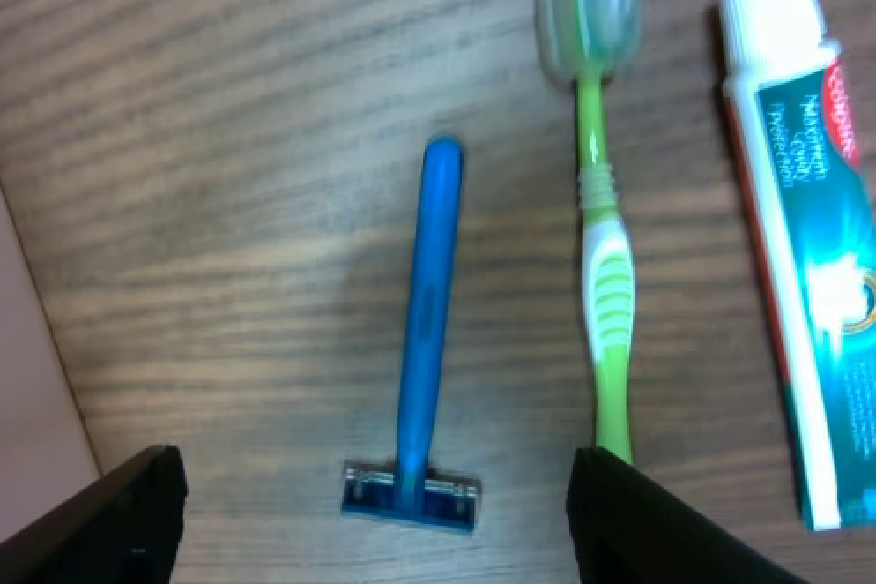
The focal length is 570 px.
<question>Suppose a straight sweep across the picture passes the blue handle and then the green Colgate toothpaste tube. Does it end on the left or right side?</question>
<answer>Right.</answer>
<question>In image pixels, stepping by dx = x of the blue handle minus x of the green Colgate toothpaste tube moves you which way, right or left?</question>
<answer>Left.</answer>
